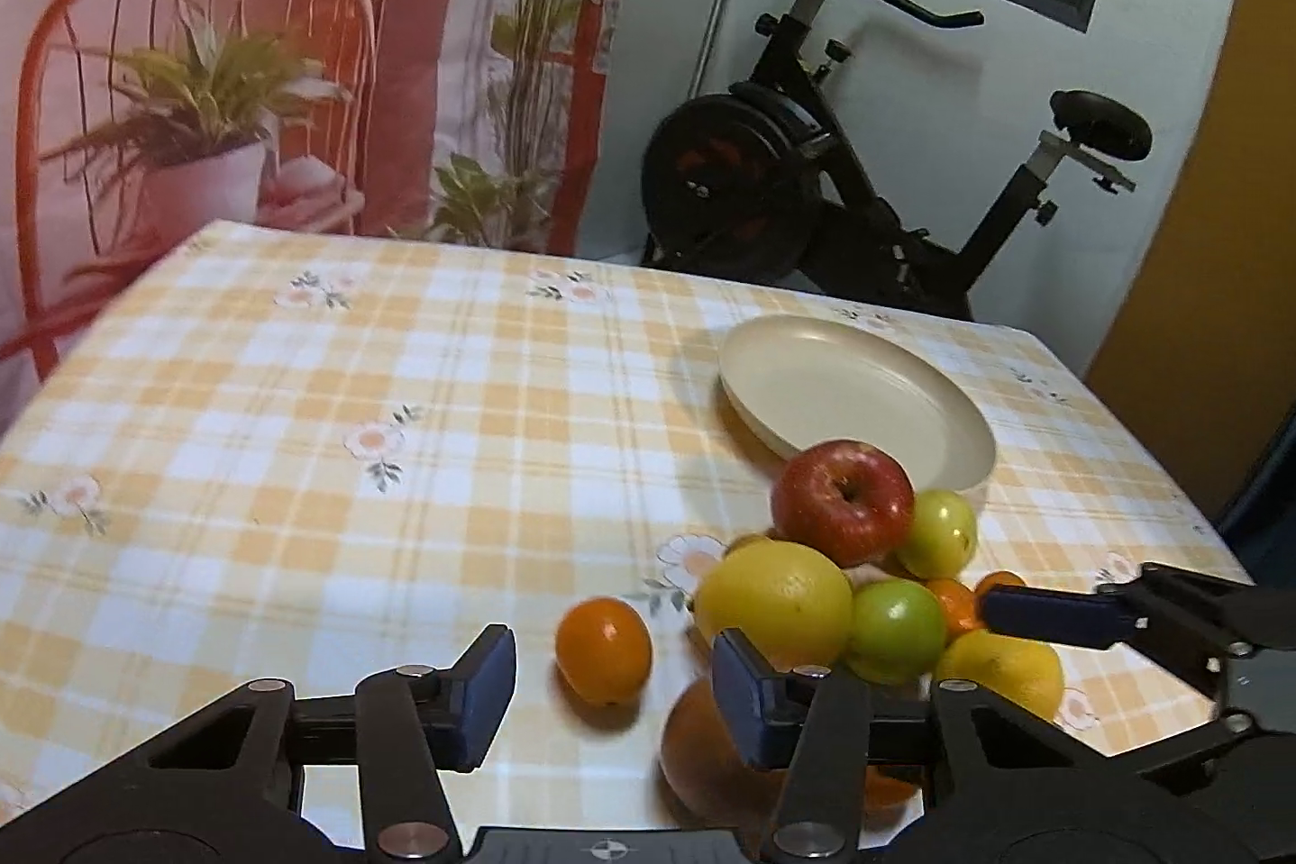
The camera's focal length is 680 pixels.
[INFO] the cream plate at column 858, row 399 distance from the checked tablecloth at column 264, row 449: 37.6 cm
[INFO] farther from lens, the red apple at column 839, row 501 or the cream plate at column 858, row 399: the cream plate
[INFO] depth of the exercise bike at column 839, row 169: 122.8 cm
[INFO] closer: the checked tablecloth at column 264, row 449 or the yellow lemon at column 775, row 602: the yellow lemon
[INFO] breadth of the small orange at column 603, row 648: 3.6 cm
